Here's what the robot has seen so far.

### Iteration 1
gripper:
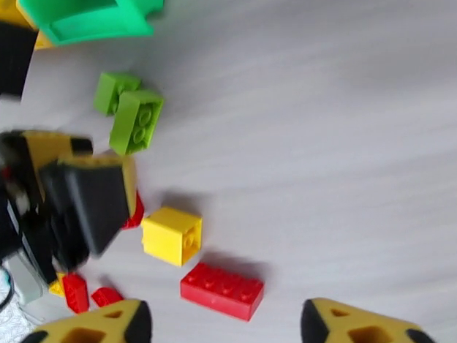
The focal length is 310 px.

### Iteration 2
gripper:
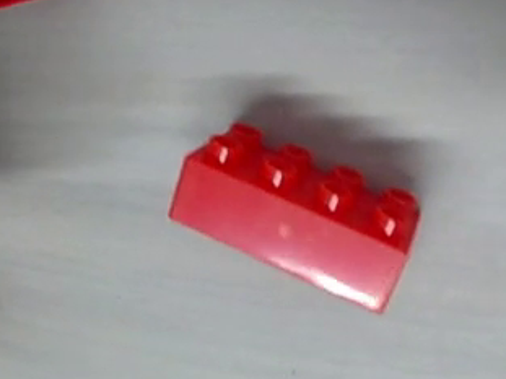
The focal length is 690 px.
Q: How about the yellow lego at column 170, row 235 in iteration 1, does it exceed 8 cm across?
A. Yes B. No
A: B. No
